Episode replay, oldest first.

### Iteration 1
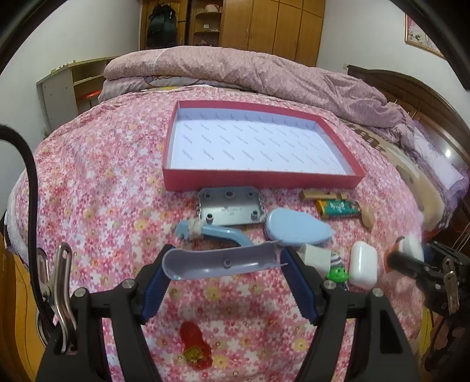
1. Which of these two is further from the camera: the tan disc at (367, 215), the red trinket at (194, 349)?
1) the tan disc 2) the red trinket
1) the tan disc
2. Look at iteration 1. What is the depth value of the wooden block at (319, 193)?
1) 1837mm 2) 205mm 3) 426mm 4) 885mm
2) 205mm

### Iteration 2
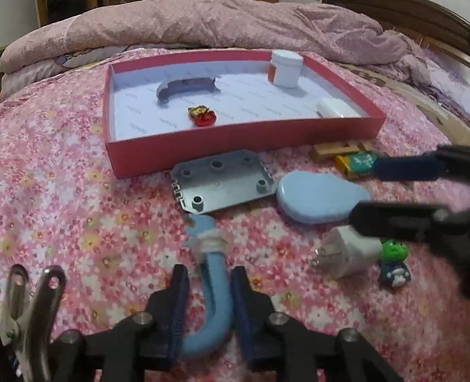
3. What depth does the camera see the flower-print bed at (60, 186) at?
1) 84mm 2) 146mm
2) 146mm
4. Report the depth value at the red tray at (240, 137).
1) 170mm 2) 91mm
1) 170mm
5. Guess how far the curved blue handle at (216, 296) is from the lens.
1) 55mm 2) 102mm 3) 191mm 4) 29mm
2) 102mm
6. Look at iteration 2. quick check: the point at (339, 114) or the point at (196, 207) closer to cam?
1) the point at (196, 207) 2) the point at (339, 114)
1) the point at (196, 207)
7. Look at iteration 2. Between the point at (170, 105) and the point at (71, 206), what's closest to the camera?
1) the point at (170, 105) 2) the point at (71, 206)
2) the point at (71, 206)
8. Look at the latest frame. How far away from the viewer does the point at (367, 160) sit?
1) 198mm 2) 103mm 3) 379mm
1) 198mm
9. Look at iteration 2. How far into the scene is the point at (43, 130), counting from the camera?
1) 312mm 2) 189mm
2) 189mm
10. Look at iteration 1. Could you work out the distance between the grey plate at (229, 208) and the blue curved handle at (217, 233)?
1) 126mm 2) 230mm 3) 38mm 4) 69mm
3) 38mm
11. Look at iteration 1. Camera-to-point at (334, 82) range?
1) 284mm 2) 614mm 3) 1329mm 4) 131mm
2) 614mm
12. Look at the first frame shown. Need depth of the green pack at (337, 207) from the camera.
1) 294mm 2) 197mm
2) 197mm
